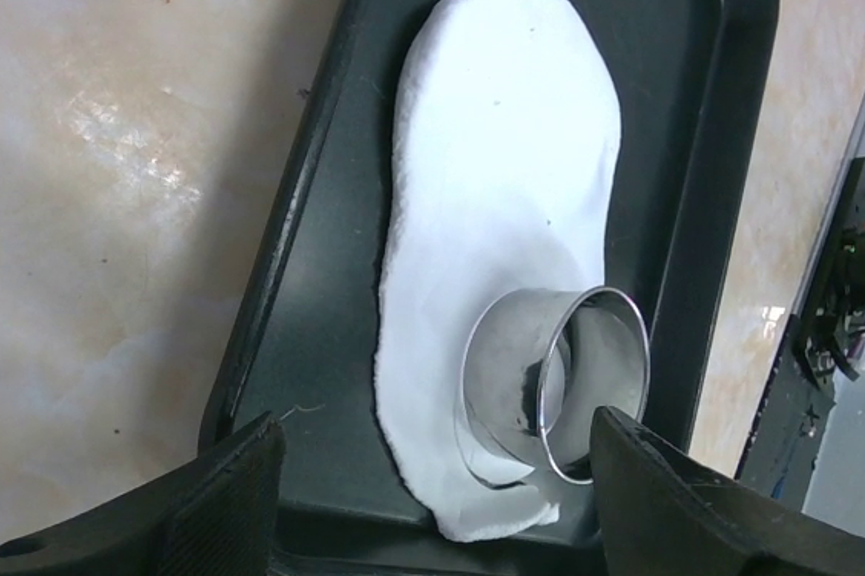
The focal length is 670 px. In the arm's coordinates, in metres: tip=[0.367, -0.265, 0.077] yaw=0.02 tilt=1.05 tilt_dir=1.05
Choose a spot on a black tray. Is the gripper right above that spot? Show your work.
Black tray: pixel (681, 23)
Going straight down, the gripper lands at: (302, 399)
Offset right in the image ≈ 0.217 m
Offset up in the image ≈ 0.176 m
Image right, in the arm's axes = (cos(yaw), sin(yaw)) = (cos(0.02), sin(0.02)) = (1.000, 0.020)
Image up, in the arm's axes = (-sin(yaw), cos(yaw)) = (-0.020, 1.000)
Move = offset right * image right + offset up * image up = 0.217 * (1.000, 0.020) + 0.176 * (-0.020, 1.000) = (0.213, 0.180) m
Target = tip + move = (0.367, -0.265) + (0.213, 0.180) = (0.580, -0.085) m
Distance to move = sqrt(0.213^2 + 0.180^2) = 0.279 m
Lined up (within 0.02 m)? 0.279 >= 0.02, so no
